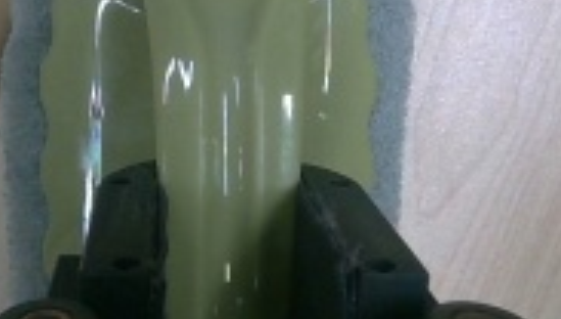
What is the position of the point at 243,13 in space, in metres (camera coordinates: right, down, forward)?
(-0.006, -0.021, 0.098)

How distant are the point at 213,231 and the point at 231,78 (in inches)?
0.87

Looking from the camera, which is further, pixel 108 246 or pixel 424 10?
pixel 424 10

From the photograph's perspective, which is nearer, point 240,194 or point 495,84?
point 240,194

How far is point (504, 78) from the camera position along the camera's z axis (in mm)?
176

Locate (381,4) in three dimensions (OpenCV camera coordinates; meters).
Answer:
(0.018, -0.029, 0.132)

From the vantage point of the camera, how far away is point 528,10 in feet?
0.574

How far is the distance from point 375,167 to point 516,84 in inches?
2.39

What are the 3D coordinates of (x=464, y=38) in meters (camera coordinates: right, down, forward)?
(0.044, -0.029, 0.175)

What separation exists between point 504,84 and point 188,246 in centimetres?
11.0

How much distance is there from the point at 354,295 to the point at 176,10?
0.155 feet

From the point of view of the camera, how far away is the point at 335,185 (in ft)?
0.329

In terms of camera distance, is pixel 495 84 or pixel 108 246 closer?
pixel 108 246

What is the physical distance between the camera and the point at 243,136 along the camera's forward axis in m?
0.097

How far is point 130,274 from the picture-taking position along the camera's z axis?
7.3 cm

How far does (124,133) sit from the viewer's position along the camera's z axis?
10.8cm

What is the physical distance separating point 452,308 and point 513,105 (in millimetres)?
109

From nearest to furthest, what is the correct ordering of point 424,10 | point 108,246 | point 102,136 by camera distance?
1. point 108,246
2. point 102,136
3. point 424,10

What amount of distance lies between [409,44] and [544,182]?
65mm

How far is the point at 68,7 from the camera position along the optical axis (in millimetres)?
108

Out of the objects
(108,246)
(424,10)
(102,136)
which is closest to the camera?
(108,246)

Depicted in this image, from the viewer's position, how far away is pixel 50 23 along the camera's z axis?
0.115 m

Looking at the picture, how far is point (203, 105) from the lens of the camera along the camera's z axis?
0.313 feet
